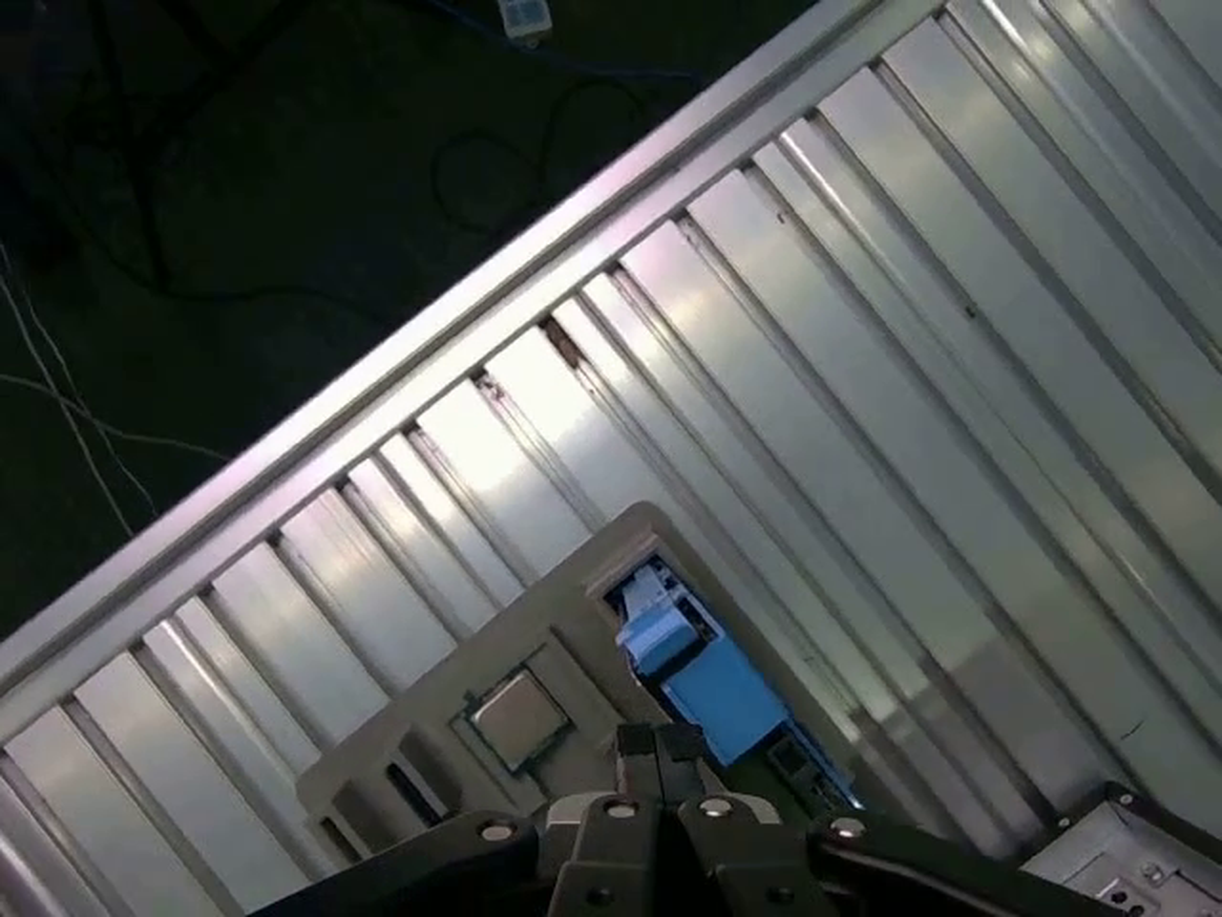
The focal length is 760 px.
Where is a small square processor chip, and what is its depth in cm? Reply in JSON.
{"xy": [518, 717], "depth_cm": 32.9}
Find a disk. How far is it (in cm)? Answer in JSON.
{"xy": [705, 684], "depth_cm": 19.0}
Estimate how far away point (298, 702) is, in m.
0.347
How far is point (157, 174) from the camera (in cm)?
116.8
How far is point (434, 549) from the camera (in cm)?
35.0
